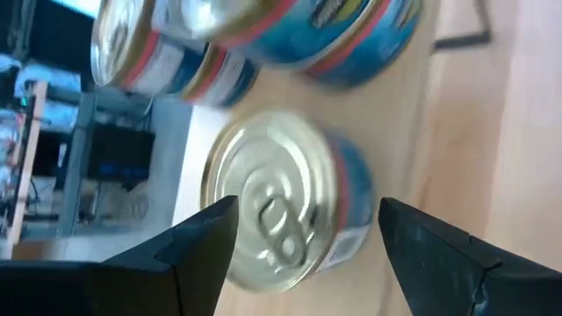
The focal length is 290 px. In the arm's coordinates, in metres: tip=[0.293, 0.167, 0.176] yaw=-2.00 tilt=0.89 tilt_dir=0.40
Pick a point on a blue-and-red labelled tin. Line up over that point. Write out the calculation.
Blue-and-red labelled tin: at (295, 32)
Spot straight below the gripper: (309, 209)
Offset right in the picture ≈ 0.010 m (measured in the arm's xy plane; from this camera angle, the point appears left of the landing spot)
Offset up in the picture ≈ 0.063 m
Picture right, in the arm's axes = (cos(yaw), sin(yaw)) = (cos(-2.00), sin(-2.00)) = (-0.416, -0.909)
Picture up, in the arm's axes = (-sin(yaw), cos(yaw)) = (0.909, -0.416)
Move = offset right × picture right + offset up × picture up = 0.010 × (-0.416, -0.909) + 0.063 × (0.909, -0.416) = (0.053, -0.035) m
Target = tip + move = (0.293, 0.167) + (0.053, -0.035) = (0.346, 0.132) m
Length of the move = √(0.053² + (-0.035)²) = 0.064 m
Lined up before moving (within 0.02 m)? 0.064 ≥ 0.02, so no
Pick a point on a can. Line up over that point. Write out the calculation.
Can: at (330, 201)
Spot straight below the gripper: (309, 209)
Offset right in the picture ≈ 0.010 m
Offset up in the picture ≈ 0.003 m
Picture right, in the arm's axes = (cos(yaw), sin(yaw)) = (cos(-2.00), sin(-2.00)) = (-0.416, -0.909)
Picture up, in the arm's axes = (-sin(yaw), cos(yaw)) = (0.909, -0.416)
Move = offset right × picture right + offset up × picture up = 0.010 × (-0.416, -0.909) + 0.003 × (0.909, -0.416) = (-0.001, -0.010) m
Target = tip + move = (0.293, 0.167) + (-0.001, -0.010) = (0.292, 0.157) m
Length of the move = √((-0.001)² + (-0.010)²) = 0.010 m
Lined up before moving (within 0.02 m)? 0.010 < 0.02, so yes
